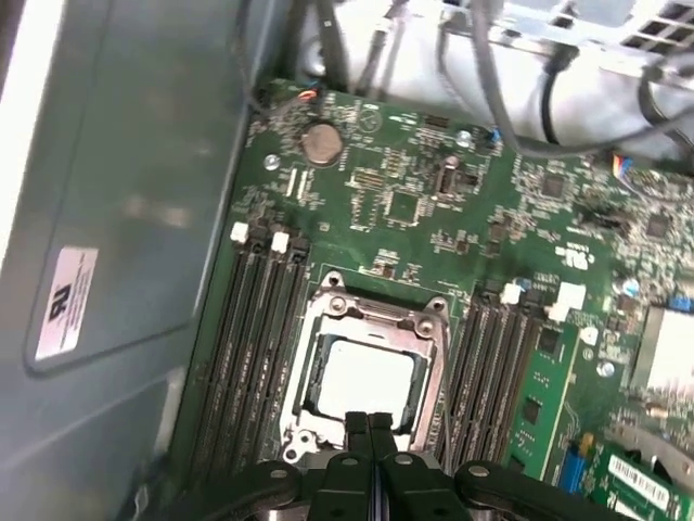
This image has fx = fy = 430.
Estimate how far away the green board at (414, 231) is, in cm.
22.5
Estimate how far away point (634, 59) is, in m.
0.236
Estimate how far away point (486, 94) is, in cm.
18.0
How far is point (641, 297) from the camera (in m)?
0.223
